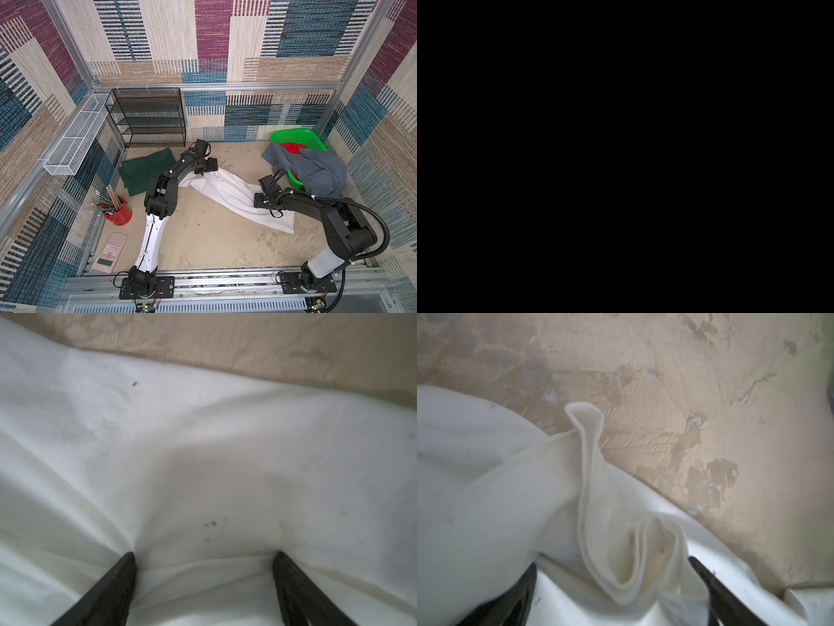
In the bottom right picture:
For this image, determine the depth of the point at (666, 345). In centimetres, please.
14 cm
